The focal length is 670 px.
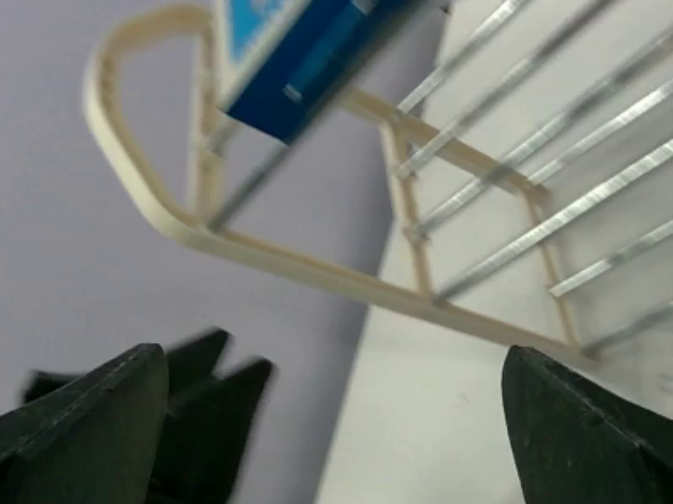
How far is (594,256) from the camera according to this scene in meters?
0.57

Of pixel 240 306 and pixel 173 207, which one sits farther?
pixel 240 306

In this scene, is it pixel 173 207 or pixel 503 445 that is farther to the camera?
pixel 503 445

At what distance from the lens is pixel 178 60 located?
705 mm

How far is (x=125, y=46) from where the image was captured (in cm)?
38.7

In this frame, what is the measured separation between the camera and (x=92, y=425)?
0.11 metres

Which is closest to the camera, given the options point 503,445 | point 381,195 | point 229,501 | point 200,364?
point 229,501

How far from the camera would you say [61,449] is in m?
0.09

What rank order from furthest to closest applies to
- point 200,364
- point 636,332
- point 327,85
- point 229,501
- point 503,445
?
point 503,445, point 636,332, point 200,364, point 229,501, point 327,85

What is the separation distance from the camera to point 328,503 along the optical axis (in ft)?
2.49

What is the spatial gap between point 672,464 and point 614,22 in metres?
0.63

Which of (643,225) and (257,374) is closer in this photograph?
(257,374)

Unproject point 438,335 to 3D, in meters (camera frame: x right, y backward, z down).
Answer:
(0.106, -0.693, 0.087)

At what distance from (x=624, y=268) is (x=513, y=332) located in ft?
0.43

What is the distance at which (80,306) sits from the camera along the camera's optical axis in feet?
2.19

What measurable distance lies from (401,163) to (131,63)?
13.21 inches

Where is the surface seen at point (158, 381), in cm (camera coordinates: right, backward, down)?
(-3.9, -14.6, 2.9)

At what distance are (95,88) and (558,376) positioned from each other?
31.6 centimetres

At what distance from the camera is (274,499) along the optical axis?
0.80 meters

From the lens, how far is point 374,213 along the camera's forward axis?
2.803 feet

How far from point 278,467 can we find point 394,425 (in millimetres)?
182

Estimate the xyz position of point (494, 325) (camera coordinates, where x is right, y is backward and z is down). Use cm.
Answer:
(11.1, -46.9, 5.2)

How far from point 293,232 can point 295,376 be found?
174 mm
